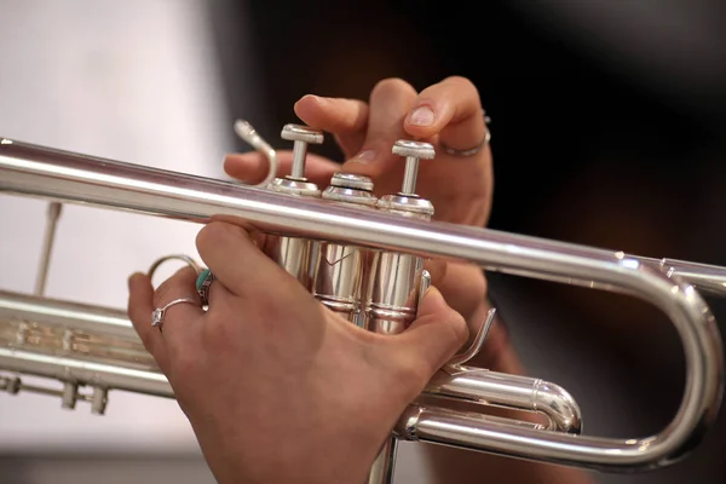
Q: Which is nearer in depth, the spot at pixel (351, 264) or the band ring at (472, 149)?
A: the spot at pixel (351, 264)
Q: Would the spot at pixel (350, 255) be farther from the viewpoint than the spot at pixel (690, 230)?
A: no
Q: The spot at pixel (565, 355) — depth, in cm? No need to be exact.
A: roughly 64 cm
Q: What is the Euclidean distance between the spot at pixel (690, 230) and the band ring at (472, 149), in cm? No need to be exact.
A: roughly 16 cm
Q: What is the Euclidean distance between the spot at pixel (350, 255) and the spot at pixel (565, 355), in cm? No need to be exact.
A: roughly 27 cm
